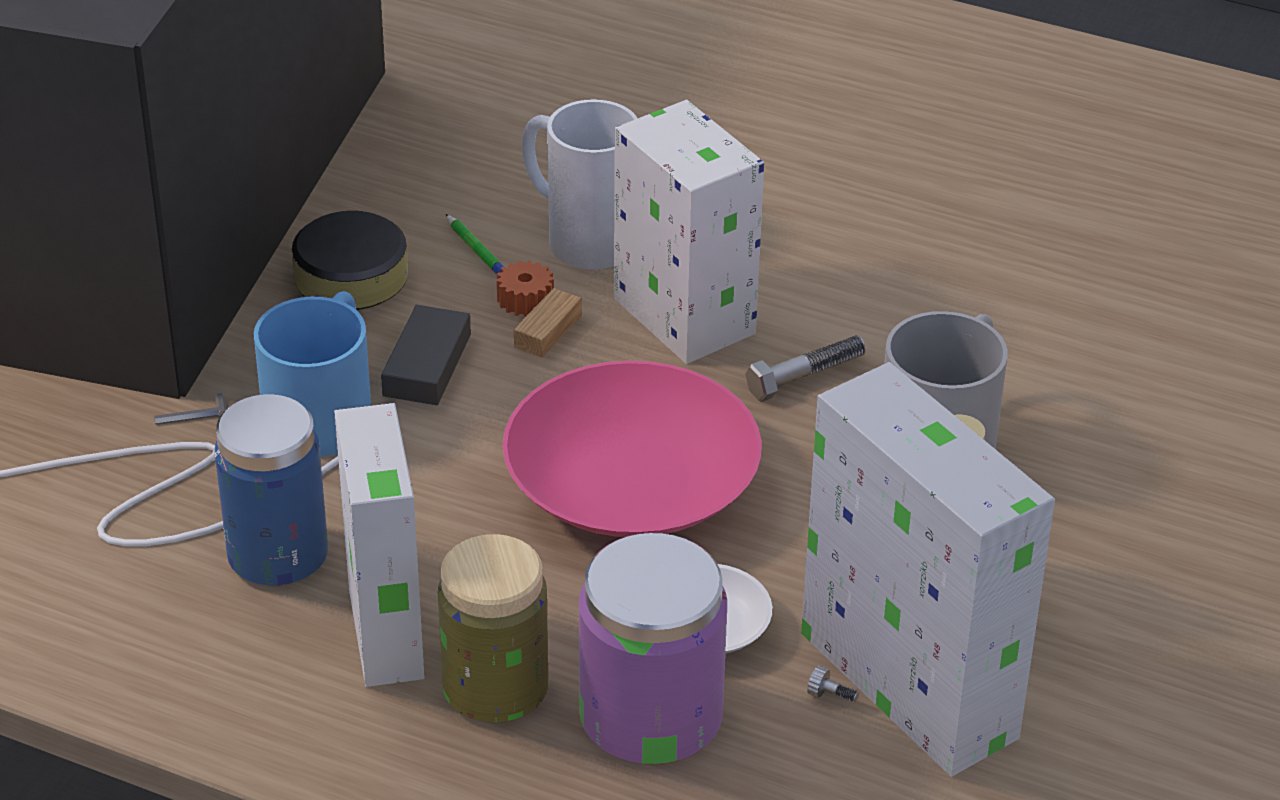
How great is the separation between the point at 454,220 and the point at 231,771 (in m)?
0.565

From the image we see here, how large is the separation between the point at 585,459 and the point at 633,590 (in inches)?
10.86

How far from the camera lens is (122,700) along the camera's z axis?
1.719 m

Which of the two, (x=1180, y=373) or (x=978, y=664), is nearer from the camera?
(x=978, y=664)

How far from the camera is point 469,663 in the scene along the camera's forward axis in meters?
1.671

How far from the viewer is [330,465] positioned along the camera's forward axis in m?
1.884

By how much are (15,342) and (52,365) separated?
0.100 feet

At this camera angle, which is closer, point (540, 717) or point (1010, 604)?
point (1010, 604)

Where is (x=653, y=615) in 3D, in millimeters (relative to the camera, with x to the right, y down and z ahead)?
(8, 127, 1612)

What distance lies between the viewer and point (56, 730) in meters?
1.704

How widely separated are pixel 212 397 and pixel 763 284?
420 mm

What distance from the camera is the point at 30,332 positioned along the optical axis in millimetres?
1939

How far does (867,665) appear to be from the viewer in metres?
1.712

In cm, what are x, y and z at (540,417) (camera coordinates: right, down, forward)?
(-6.9, 1.2, 189.4)

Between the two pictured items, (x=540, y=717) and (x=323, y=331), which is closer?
(x=540, y=717)

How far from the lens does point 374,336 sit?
1.998m

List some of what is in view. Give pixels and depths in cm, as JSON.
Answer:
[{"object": "mug", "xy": [315, 358], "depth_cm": 193.4}, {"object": "can", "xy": [350, 257], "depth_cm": 201.2}]

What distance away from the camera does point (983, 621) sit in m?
1.598
